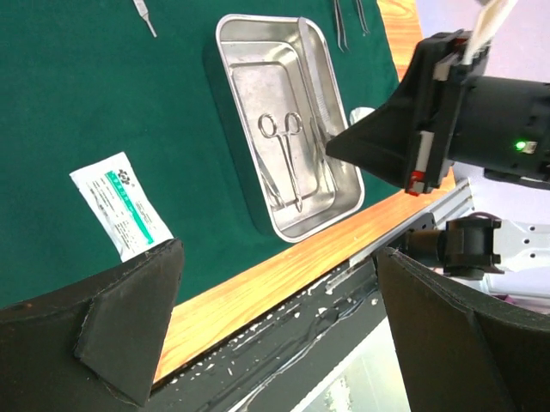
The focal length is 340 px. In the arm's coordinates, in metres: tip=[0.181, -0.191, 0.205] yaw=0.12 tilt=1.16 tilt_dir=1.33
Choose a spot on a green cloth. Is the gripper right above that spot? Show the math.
Green cloth: pixel (94, 89)
Going straight down, the gripper lands at: (144, 254)
Gap right in the picture: about -0.055 m
Gap up in the picture: about 0.137 m
Picture right, in the arm's axes = (cos(yaw), sin(yaw)) = (cos(0.12), sin(0.12)) = (0.993, 0.120)
Picture up, in the arm's axes = (-sin(yaw), cos(yaw)) = (-0.120, 0.993)
Move = gap right * picture right + gap up * picture up = -0.055 * (0.993, 0.120) + 0.137 * (-0.120, 0.993) = (-0.071, 0.129) m
New position = tip + move = (0.181, -0.191) + (-0.071, 0.129) = (0.110, -0.062) m
Length of the move = sqrt((-0.071)^2 + 0.129^2) = 0.147 m
Lined up (within 0.02 m)? 0.147 >= 0.02, so no
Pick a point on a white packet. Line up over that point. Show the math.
White packet: pixel (107, 184)
Going straight down, the gripper lands at: (144, 254)
Gap right in the picture: about -0.037 m
Gap up in the picture: about 0.058 m
Picture right, in the arm's axes = (cos(yaw), sin(yaw)) = (cos(0.12), sin(0.12)) = (0.993, 0.120)
Picture up, in the arm's axes = (-sin(yaw), cos(yaw)) = (-0.120, 0.993)
Move = gap right * picture right + gap up * picture up = -0.037 * (0.993, 0.120) + 0.058 * (-0.120, 0.993) = (-0.044, 0.053) m
New position = tip + move = (0.181, -0.191) + (-0.044, 0.053) = (0.137, -0.138) m
Length of the move = sqrt((-0.044)^2 + 0.053^2) = 0.069 m
Lined up to begin with (within 0.02 m)? 0.069 >= 0.02, so no
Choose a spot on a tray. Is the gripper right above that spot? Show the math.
Tray: pixel (260, 49)
Going straight down, the gripper lands at: (144, 254)
Gap right in the picture: about 0.108 m
Gap up in the picture: about 0.244 m
Picture right, in the arm's axes = (cos(yaw), sin(yaw)) = (cos(0.12), sin(0.12)) = (0.993, 0.120)
Picture up, in the arm's axes = (-sin(yaw), cos(yaw)) = (-0.120, 0.993)
Move = gap right * picture right + gap up * picture up = 0.108 * (0.993, 0.120) + 0.244 * (-0.120, 0.993) = (0.078, 0.255) m
New position = tip + move = (0.181, -0.191) + (0.078, 0.255) = (0.259, 0.064) m
Length of the move = sqrt(0.078^2 + 0.255^2) = 0.267 m
Lined up (within 0.02 m)? 0.267 >= 0.02, so no
